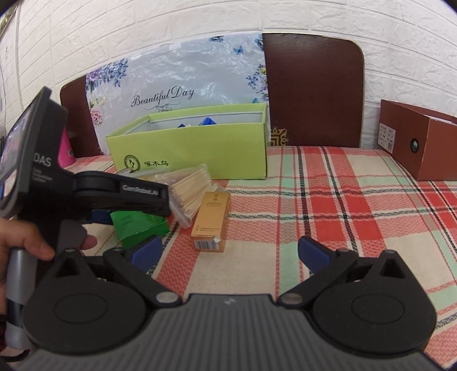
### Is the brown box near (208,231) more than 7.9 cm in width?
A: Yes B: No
B

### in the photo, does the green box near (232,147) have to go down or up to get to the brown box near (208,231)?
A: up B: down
B

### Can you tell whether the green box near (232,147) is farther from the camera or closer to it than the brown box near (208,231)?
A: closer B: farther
B

